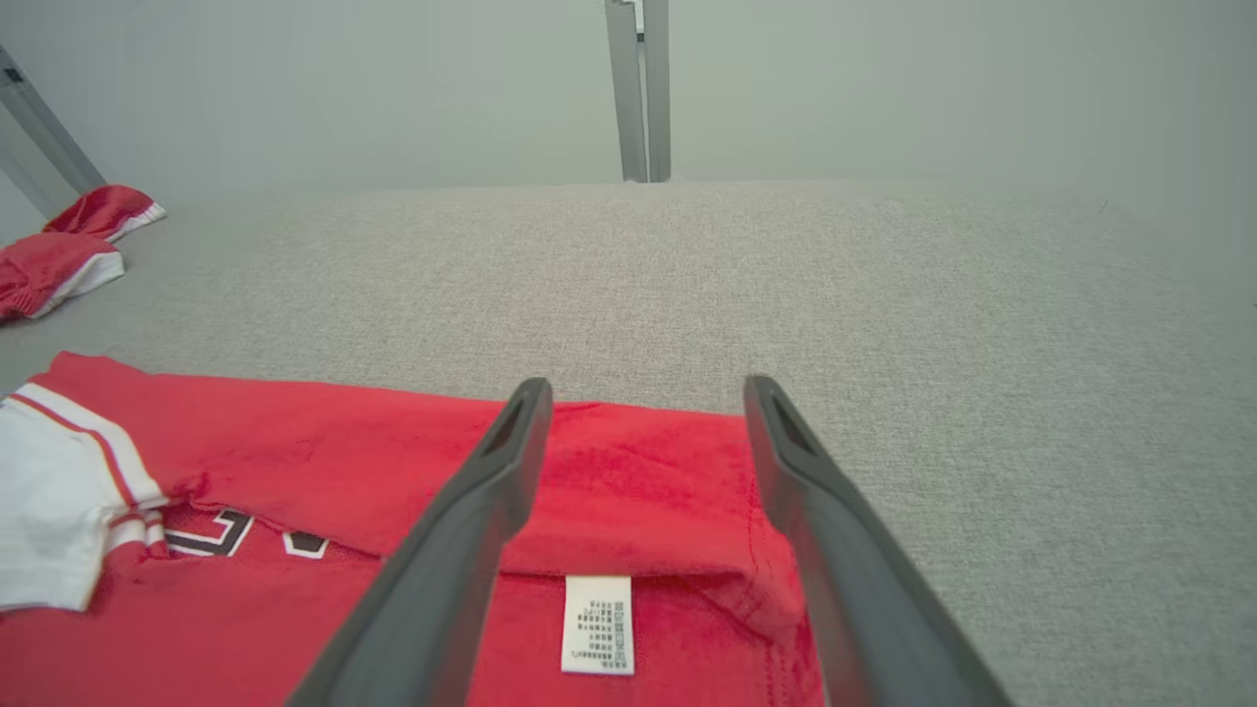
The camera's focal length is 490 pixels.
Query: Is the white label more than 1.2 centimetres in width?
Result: yes
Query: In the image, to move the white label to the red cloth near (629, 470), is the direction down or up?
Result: up
